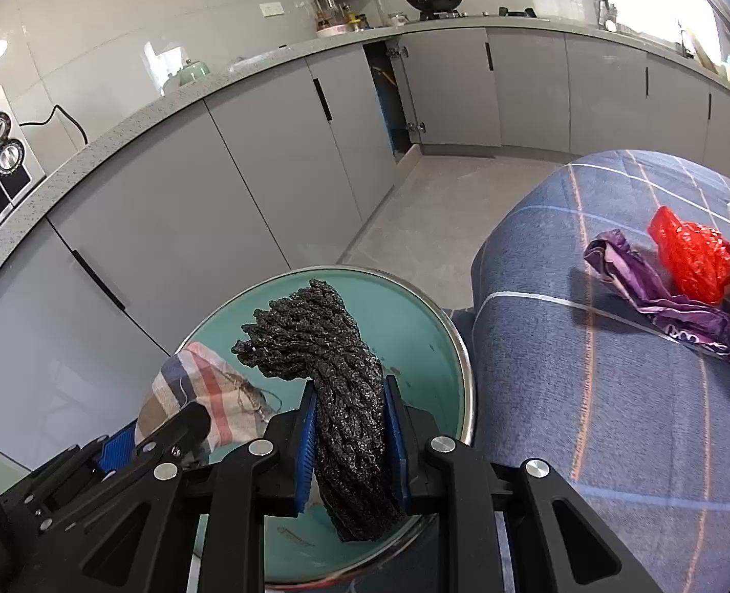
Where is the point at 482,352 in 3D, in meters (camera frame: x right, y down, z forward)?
(0.061, 0.028, 0.153)

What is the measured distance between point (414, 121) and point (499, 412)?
1769mm

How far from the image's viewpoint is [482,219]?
121.1cm

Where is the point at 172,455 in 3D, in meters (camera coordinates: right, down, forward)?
(-0.082, 0.068, 0.105)

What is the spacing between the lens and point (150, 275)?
1.644 feet

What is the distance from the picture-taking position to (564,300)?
5.75 inches

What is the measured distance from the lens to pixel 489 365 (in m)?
0.143

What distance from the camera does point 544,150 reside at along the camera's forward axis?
1348 millimetres

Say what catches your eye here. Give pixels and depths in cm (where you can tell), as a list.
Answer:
- blue checked cloth (607, 382): 11.0 cm
- purple wrapper (658, 301)
- red bag (694, 260)

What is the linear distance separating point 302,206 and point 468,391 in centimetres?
82.1

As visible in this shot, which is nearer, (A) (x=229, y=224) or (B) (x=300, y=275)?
(B) (x=300, y=275)

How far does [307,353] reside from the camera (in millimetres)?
123

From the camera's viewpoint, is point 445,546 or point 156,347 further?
point 156,347

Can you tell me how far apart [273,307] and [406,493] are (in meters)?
0.104

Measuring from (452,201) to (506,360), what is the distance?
131.8 cm

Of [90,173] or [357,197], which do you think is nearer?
[90,173]

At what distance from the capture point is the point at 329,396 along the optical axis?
104mm

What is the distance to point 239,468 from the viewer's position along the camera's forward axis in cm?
6.3
